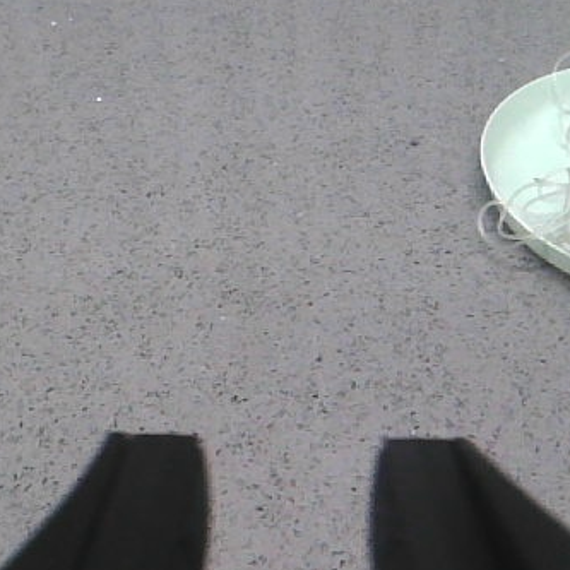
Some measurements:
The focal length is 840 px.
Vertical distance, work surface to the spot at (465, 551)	19.2 centimeters
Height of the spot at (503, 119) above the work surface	1.9 centimeters
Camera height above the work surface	27.7 centimeters
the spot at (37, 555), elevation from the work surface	19.9 centimeters
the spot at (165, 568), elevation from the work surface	19.8 centimeters
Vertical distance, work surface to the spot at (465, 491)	18.7 centimeters
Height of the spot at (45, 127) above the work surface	0.0 centimeters
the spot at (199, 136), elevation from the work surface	0.0 centimeters
